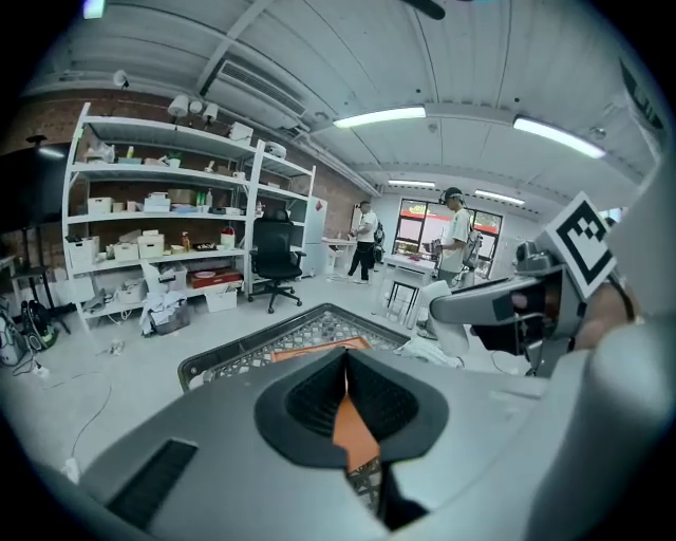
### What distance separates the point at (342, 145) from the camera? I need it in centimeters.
284.8 centimeters

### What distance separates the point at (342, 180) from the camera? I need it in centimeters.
386.8 centimeters

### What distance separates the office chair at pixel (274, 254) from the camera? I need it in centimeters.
195.2 centimeters

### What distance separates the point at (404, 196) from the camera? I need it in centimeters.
495.2 centimeters

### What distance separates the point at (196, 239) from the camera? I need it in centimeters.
164.8 centimeters

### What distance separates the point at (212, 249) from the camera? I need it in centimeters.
152.5 centimeters

